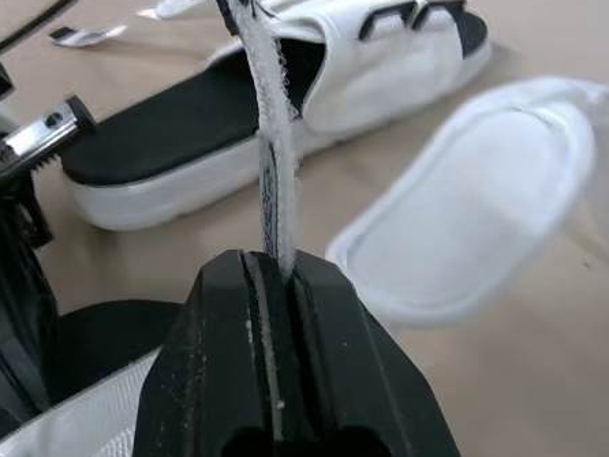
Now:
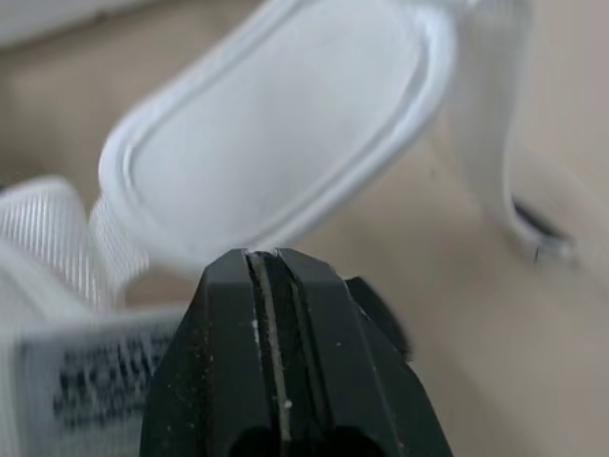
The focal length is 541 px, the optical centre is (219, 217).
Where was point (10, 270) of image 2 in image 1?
hidden
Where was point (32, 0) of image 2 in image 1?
[210, 172]
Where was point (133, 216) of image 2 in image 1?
hidden
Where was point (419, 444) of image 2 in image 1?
on the gripper
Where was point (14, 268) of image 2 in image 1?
hidden
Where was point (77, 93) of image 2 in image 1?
[252, 238]
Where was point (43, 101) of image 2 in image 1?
[226, 248]
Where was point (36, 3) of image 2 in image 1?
[213, 174]
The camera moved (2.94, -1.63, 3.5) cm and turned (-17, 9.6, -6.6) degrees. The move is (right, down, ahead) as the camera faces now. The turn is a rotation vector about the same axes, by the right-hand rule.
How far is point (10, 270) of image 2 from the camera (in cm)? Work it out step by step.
Match in image 1: hidden, so can't triangulate
Estimated depth ≈ 11.1 cm
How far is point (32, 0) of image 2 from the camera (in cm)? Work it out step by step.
Match in image 1: (210, 172)
Lens distortion: small
With the camera's turn undone = (210, 172) rotated by (17, -9.6, 6.6) degrees = (129, -8)
Shift in x = 129 − 32 = 97 px
Pixels from centre = 129 − 219 = -90 px
Depth = (focal length × move right − pixels from centre × move ahead) / shift = (541 × 2.94 − (-90) × 3.5) / 97 = (1590.54 − (-315)) / 97 = 1905.54 / 97 = 19.6 cm
